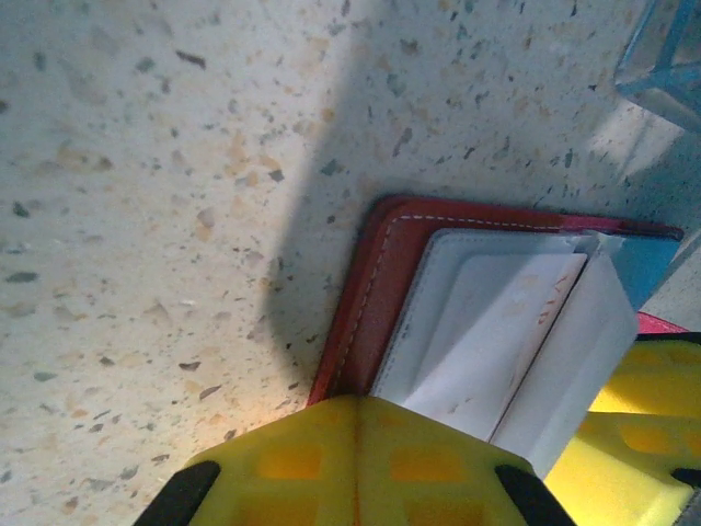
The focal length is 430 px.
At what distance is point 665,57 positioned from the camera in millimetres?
94

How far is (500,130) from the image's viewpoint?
0.268 feet

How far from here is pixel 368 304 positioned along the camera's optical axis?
0.259ft

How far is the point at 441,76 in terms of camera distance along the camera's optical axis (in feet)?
0.221

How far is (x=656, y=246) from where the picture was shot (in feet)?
0.506

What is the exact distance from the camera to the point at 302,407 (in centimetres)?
8.9

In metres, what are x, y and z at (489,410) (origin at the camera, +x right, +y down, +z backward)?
(0.041, 0.044, -0.125)

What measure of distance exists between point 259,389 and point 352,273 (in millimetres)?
27

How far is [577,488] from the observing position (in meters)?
0.109

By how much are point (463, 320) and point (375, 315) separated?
0.085ft

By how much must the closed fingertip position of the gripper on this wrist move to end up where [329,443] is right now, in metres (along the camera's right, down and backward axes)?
(-0.005, -0.005, 0.025)

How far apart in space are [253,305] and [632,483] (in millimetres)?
97

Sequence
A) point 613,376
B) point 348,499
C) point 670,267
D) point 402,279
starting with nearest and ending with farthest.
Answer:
point 348,499 < point 402,279 < point 613,376 < point 670,267

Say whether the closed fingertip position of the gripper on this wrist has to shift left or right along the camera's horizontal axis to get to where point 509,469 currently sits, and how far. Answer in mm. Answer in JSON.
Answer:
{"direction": "right", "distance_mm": 22}

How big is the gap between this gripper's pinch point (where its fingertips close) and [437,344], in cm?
2.4

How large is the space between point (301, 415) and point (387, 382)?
2.2 cm

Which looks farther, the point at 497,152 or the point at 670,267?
the point at 670,267

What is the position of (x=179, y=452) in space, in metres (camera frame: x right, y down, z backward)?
(-0.030, 0.033, -0.074)

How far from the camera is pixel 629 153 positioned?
11.9cm

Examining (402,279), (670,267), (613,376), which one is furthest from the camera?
(670,267)

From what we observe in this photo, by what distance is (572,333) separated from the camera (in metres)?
0.120

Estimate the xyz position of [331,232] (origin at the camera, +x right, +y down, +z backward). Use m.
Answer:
(-0.003, -0.005, -0.070)

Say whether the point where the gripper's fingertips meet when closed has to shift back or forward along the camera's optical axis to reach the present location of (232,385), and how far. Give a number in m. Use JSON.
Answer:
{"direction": "back", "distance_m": 0.019}

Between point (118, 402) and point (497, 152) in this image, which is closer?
point (118, 402)

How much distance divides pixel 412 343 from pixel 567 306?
0.059 m

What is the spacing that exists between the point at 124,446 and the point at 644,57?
0.131 meters

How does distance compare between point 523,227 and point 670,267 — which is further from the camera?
point 670,267
